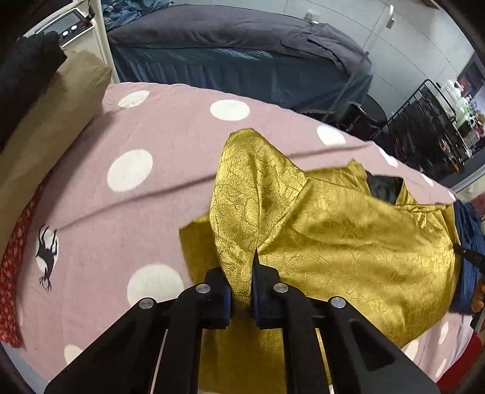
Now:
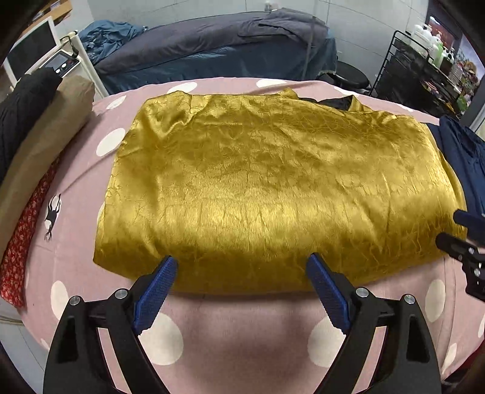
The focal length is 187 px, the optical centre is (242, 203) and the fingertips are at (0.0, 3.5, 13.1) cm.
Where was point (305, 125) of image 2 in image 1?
[382, 237]
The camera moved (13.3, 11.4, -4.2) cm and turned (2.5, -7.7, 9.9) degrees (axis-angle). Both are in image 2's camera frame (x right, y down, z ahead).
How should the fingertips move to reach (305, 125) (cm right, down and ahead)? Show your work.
In image 1: (382, 237)
Lens distortion: too large to triangulate
Depth by eye ≈ 18.7 cm
Right of the camera ≈ 7.0 cm
Down from the camera ≈ -8.7 cm
Offset = (right, down, depth) − fingertips = (7.0, -8.7, 18.7) − (0.0, 3.5, 13.1) = (7.0, -12.2, 5.6) cm
Would the fingertips close on that exact spot? no
